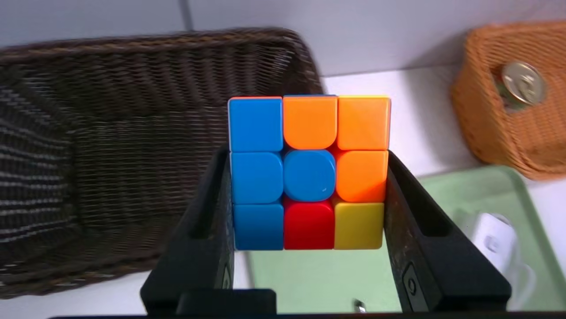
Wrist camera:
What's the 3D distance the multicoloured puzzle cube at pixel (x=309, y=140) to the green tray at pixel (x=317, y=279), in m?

0.264

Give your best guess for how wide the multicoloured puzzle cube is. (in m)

0.060

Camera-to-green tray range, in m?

0.327

